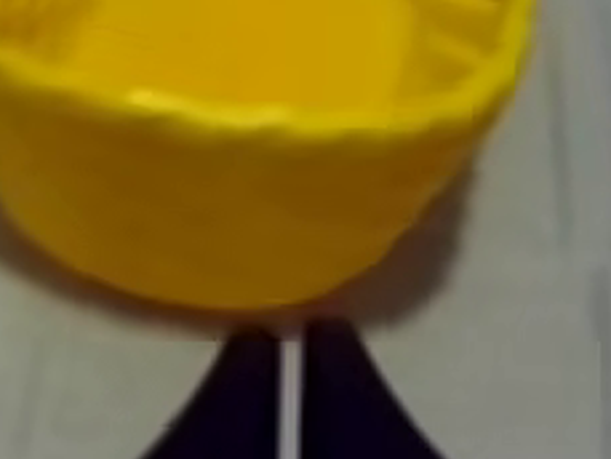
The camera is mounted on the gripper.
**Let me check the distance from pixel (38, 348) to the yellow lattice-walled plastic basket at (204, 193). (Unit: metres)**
The distance is about 0.090 metres.

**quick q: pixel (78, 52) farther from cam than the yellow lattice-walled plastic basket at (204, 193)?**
Yes.

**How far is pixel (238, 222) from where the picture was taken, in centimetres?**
It's about 26.8 centimetres away.

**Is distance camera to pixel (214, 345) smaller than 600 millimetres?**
Yes.

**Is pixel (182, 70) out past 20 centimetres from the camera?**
Yes.

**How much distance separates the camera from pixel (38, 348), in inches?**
Roughly 12.2 inches.

